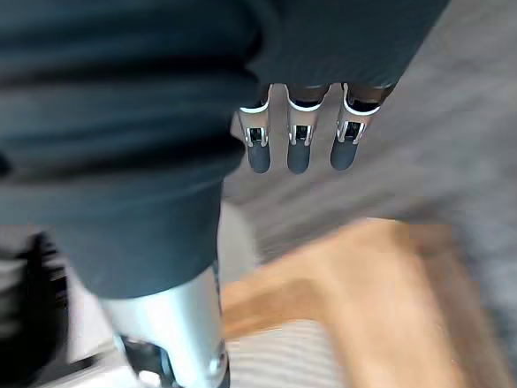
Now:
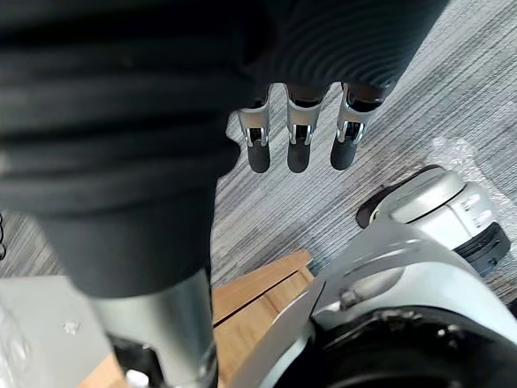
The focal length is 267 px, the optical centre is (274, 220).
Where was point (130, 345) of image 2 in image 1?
on the gripper
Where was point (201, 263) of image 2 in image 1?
on the gripper
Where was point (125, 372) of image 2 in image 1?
on the gripper
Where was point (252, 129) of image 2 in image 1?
on the gripper
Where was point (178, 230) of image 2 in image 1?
on the gripper
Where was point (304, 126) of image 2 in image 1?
on the gripper
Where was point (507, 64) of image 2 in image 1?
out of view
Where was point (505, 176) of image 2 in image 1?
out of view
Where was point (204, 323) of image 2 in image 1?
on the gripper
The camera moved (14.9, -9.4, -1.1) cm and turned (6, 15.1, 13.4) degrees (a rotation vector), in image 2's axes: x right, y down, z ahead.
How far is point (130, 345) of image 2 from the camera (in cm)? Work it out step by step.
Same point in image 1: it moves with the camera, so can't triangulate
Depth by eye: about 6.8 cm
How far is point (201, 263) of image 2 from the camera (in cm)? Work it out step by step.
Same point in image 1: it moves with the camera, so can't triangulate
Depth by eye: about 7.1 cm
